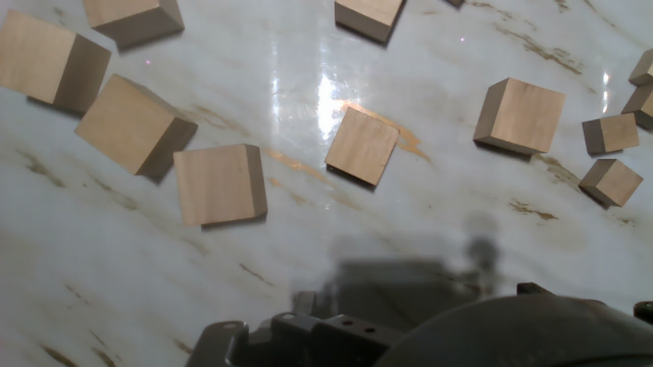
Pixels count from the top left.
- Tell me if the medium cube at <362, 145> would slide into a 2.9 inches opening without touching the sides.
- Yes
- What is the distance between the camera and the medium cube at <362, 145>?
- About 14.9 inches
